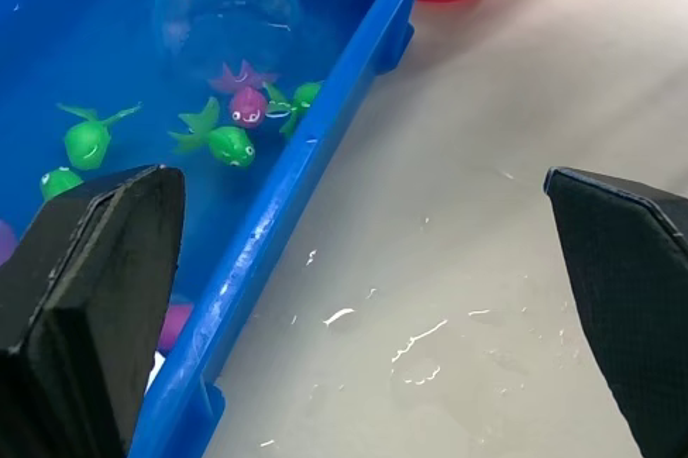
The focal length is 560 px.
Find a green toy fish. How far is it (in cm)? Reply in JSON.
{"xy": [61, 175], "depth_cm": 23.0}
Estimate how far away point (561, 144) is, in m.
0.32
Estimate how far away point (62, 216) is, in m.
0.07
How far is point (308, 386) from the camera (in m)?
0.23
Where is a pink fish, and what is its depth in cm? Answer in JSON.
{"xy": [248, 104], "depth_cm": 25.1}
